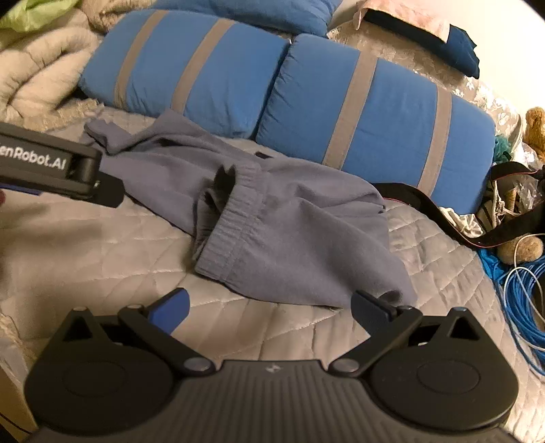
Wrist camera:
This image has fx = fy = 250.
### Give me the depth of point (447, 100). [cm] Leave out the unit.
43.6

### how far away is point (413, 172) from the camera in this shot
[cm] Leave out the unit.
48.1

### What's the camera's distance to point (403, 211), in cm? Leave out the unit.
43.4

